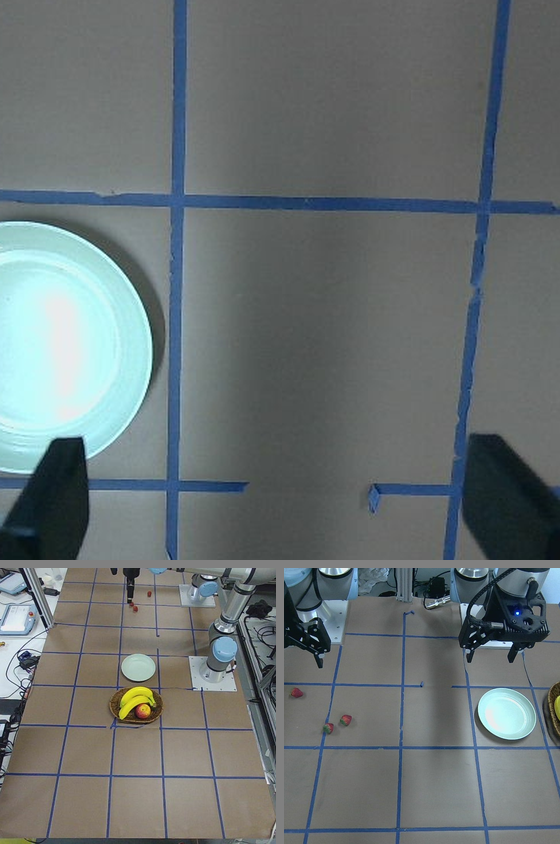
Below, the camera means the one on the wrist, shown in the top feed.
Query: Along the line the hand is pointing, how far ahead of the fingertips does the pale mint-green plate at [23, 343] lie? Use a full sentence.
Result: Ignoring sideways offset, the pale mint-green plate at [23, 343] is ahead of the fingertips along the tool axis by 33.3 centimetres.
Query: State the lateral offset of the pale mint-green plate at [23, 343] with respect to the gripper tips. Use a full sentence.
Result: The side offset from the fingertips to the pale mint-green plate at [23, 343] works out to 18.3 centimetres left.
